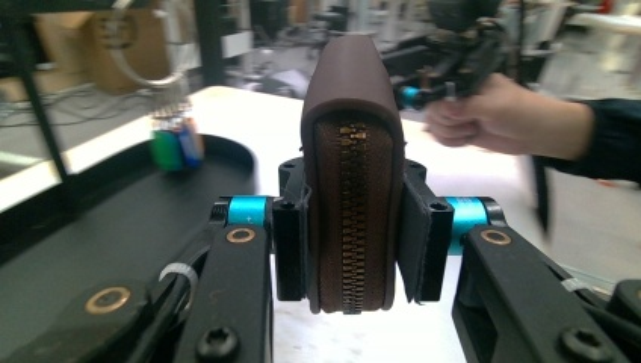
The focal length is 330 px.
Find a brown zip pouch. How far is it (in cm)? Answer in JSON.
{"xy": [349, 123], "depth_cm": 8.0}
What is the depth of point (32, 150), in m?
1.59
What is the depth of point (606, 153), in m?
0.31
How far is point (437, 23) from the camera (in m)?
0.28
